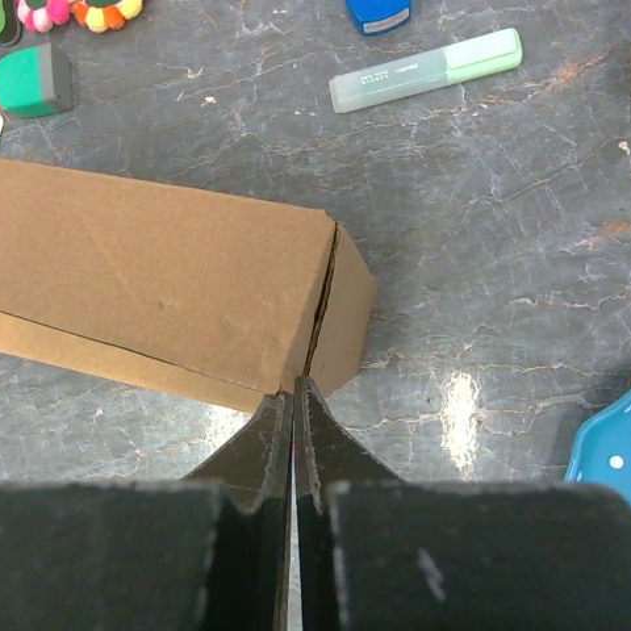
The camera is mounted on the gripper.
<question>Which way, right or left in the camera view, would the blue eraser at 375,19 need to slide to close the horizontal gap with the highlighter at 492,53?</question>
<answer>Right</answer>
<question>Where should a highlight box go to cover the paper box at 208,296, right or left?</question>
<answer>Left</answer>
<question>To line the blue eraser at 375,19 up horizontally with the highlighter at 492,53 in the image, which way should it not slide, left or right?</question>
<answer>Left</answer>
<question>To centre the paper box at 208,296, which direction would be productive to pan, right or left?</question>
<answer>Left</answer>
